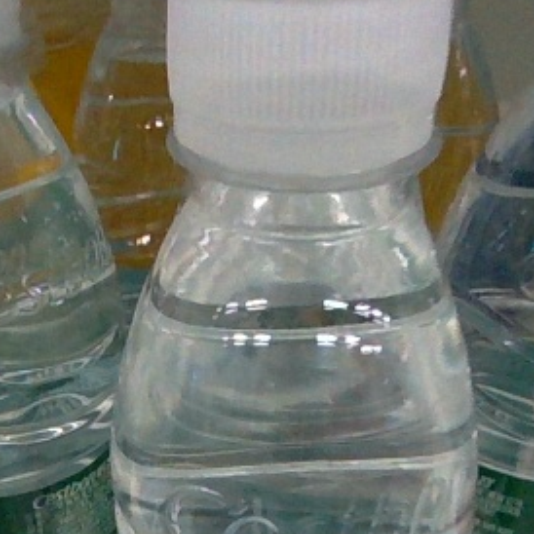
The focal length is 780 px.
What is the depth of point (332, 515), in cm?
10.6
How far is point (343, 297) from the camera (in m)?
0.096
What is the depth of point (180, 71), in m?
0.087
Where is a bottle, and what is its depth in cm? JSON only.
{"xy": [295, 445], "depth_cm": 10.2}
